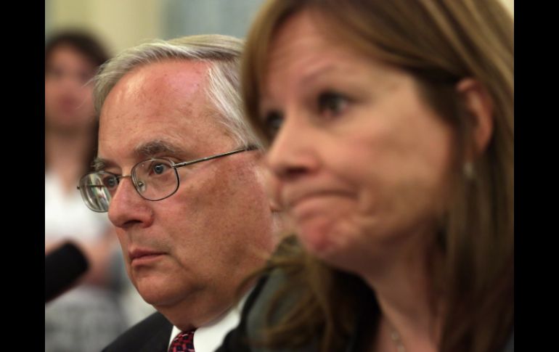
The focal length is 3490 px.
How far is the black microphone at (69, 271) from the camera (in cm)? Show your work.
Opposite edges: (72, 242), (46, 302)
Real span across the line of sight ≈ 5.7 cm
Span in the image = √((72 − 46)² + (302 − 242)²) = 65 px
Depth = focal length × real span ÷ span in the image = 3490 × 5.7 ÷ 65 = 306.0 cm
